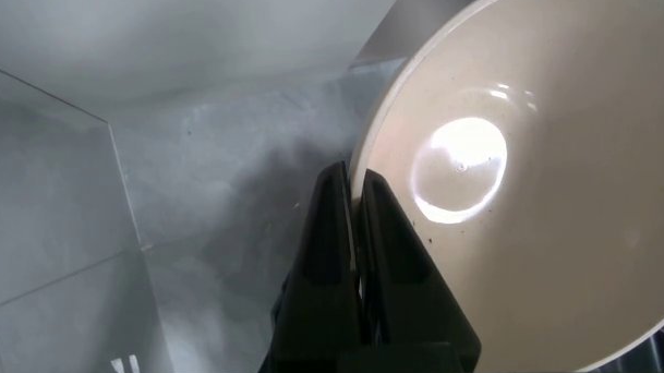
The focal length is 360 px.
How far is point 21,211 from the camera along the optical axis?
37.7 cm

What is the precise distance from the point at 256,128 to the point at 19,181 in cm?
40.4

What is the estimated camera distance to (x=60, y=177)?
0.464m

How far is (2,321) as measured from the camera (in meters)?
0.326

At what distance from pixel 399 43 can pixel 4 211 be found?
2.021 ft

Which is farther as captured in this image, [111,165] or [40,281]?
[111,165]

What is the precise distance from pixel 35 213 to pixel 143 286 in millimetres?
283

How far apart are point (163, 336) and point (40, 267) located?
345 millimetres

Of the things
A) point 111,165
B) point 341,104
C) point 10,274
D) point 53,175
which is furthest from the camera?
point 341,104

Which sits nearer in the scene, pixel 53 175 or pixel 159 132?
pixel 53 175

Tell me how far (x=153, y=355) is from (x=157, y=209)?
0.855 ft

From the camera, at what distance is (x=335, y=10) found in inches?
13.43

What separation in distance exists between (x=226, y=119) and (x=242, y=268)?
0.300m

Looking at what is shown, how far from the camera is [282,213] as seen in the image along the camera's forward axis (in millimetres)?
727

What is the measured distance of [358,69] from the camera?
771 millimetres

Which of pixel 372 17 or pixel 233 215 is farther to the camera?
pixel 233 215

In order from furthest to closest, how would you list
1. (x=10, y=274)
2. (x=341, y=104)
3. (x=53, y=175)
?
(x=341, y=104) > (x=53, y=175) > (x=10, y=274)

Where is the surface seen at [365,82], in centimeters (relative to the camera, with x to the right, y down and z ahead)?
(7.2, -22.4, 77.4)

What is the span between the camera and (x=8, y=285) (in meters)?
0.340

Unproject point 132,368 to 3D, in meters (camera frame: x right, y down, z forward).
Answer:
(-0.314, 0.286, 0.542)

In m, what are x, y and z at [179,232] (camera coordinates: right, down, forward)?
(-0.295, 0.090, 0.678)

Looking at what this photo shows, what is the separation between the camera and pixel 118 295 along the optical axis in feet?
1.821

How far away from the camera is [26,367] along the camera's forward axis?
343 millimetres
